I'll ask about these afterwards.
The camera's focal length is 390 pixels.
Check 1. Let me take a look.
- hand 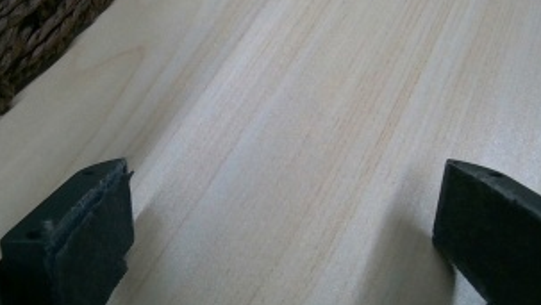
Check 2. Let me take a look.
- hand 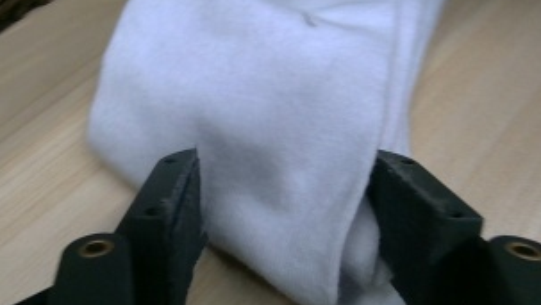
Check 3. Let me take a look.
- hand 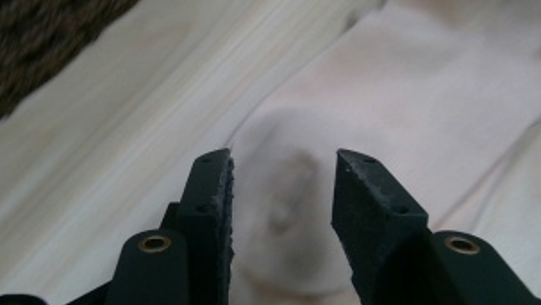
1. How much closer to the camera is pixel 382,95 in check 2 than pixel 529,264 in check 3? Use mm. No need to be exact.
51 mm
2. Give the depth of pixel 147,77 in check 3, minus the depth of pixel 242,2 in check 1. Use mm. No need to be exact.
24 mm
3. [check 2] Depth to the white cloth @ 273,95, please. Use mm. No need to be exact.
approx. 88 mm
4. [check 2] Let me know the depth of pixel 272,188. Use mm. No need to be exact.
approx. 86 mm
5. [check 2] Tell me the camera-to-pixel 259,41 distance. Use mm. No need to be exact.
approx. 91 mm
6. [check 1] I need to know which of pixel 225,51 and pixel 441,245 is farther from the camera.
pixel 225,51
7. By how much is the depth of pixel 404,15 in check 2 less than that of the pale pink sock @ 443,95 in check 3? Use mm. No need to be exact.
45 mm
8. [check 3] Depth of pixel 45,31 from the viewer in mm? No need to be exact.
approx. 154 mm
